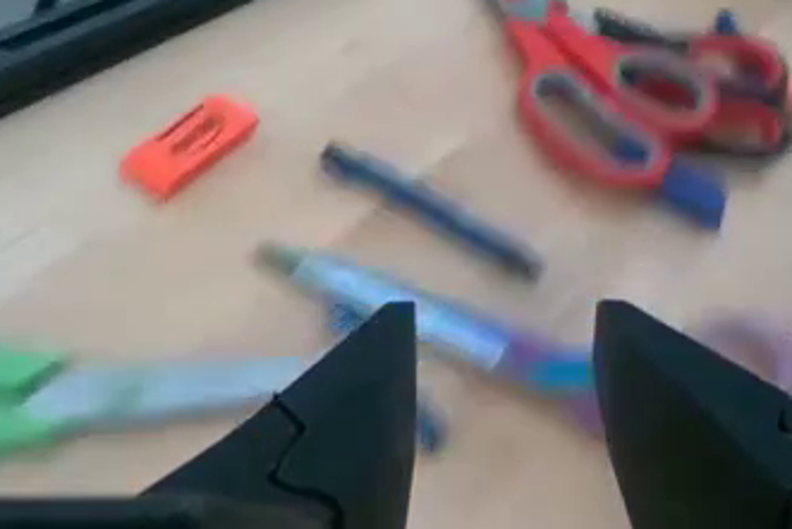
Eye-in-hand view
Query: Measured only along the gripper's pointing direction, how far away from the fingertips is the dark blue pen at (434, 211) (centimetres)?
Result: 16.3
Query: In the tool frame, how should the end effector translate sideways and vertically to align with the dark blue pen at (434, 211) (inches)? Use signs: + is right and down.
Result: -0.5, 1.6
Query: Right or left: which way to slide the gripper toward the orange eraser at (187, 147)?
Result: left
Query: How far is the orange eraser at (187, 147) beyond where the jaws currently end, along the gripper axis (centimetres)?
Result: 16.5
